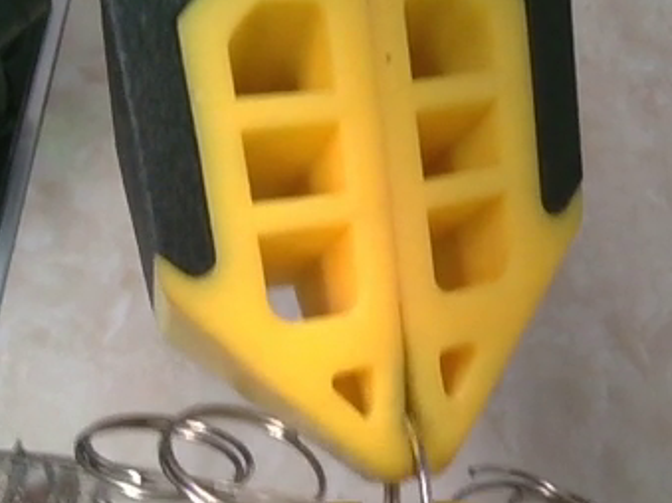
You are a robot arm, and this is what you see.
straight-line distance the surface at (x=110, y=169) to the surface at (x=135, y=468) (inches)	6.5
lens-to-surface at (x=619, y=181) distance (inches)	20.7
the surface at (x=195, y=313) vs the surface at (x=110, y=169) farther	surface at (x=110, y=169)
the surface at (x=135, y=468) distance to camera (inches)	14.9
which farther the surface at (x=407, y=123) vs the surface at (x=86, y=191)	surface at (x=86, y=191)
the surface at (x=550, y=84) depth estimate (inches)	3.6
